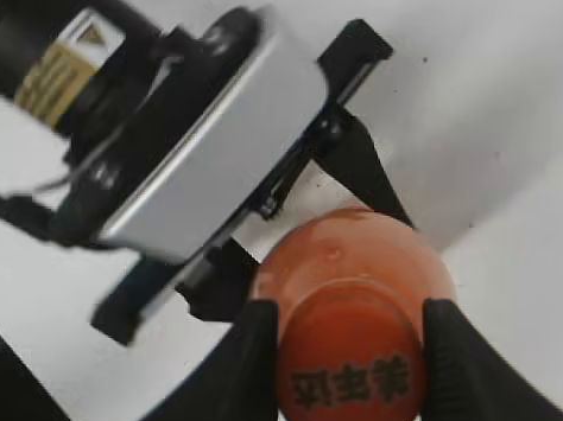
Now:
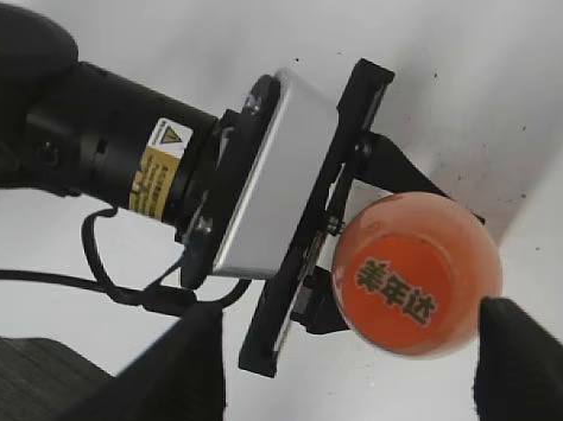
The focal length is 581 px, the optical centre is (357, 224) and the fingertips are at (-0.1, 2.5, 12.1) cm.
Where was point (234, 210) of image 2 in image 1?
[151, 174]
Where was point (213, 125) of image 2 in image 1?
[153, 39]
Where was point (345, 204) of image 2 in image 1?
[290, 188]
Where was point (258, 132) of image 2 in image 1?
[214, 80]
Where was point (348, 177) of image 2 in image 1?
[305, 156]
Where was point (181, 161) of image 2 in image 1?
[98, 72]
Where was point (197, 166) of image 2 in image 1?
[119, 83]
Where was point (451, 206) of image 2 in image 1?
[422, 250]
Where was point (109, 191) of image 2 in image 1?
out of view
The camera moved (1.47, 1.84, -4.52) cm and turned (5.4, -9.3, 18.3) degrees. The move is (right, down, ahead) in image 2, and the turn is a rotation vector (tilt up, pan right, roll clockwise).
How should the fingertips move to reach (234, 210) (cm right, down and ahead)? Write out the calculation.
Same point in image 1: (151, 174)
Lens distortion: small
Corrected for the turn = (151, 174) rotated by (-5.4, 9.3, -18.3) degrees = (254, 279)
Disparity in y = 279 - 210 = 69 px
Pixels from centre = 279 - 224 = 55 px
Depth = (focal length * move down - pixels from centre * move ahead) / disparity = (581 * 1.84 - 55 * (-4.52)) / 69 = (1069.04 - (-248.6)) / 69 = 1317.64 / 69 = 19.1 cm
Right of the camera = (x - centre x) * depth / focal length = (234 - 357) * 19.1 / 581 = -4.0 cm
Down from the camera = (y - centre y) * depth / focal length = (210 - 224) * 19.1 / 581 = -0.5 cm
From the fingertips = (right, down, depth) - fingertips = (-4.0, -0.5, 19.1) - (-0.1, 2.5, 12.1) = (-3.9, -3.0, 7.0) cm
Between the fingers? no
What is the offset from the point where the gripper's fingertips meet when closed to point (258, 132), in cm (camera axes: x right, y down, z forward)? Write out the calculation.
Same point in image 1: (214, 80)
Lens distortion: small
Corrected for the turn = (214, 80) rotated by (-5.4, 9.3, -18.3) degrees = (283, 175)
Disparity in y = 175 - 132 = 43 px
Pixels from centre = 175 - 224 = -49 px
Depth = (focal length * move down - pixels from centre * move ahead) / disparity = (581 * 1.84 - (-49) * (-4.52)) / 43 = (1069.04 - 221.48) / 43 = 847.56 / 43 = 19.7 cm
Right of the camera = (x - centre x) * depth / focal length = (258 - 357) * 19.7 / 581 = -3.4 cm
Down from the camera = (y - centre y) * depth / focal length = (132 - 224) * 19.7 / 581 = -3.1 cm
From the fingertips = (right, down, depth) - fingertips = (-3.4, -3.1, 19.7) - (-0.1, 2.5, 12.1) = (-3.3, -5.6, 7.6) cm
Between the fingers? no
